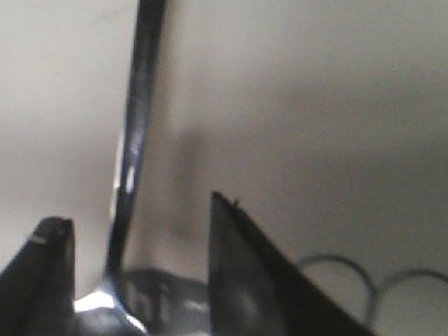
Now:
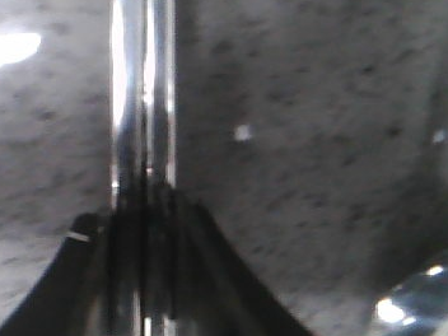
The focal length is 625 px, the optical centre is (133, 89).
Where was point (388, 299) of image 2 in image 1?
out of view
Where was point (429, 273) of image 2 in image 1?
out of view
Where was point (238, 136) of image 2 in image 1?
out of view
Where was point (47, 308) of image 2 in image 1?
on the gripper
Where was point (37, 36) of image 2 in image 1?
out of view
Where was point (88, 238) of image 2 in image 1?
on the gripper
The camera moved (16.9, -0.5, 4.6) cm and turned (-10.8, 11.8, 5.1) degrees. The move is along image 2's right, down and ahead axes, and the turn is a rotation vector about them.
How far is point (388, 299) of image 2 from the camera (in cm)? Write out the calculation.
Match in image 1: out of view, so can't triangulate
Estimated depth ≈ 13.8 cm
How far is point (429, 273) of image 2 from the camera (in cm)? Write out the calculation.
Match in image 1: out of view, so can't triangulate
Estimated depth ≈ 13.6 cm
